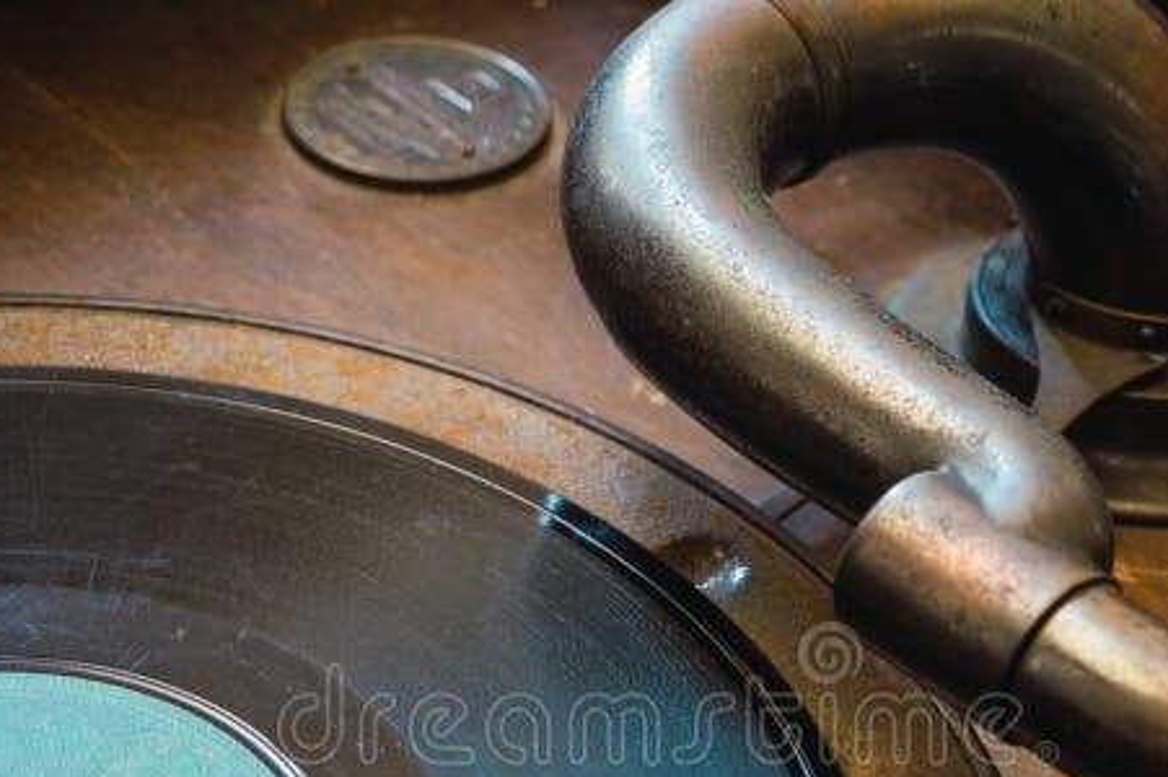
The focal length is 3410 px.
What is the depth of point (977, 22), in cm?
55.2
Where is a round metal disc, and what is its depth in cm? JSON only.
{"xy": [418, 110], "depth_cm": 65.4}
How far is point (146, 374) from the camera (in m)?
0.542
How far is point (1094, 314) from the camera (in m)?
0.576
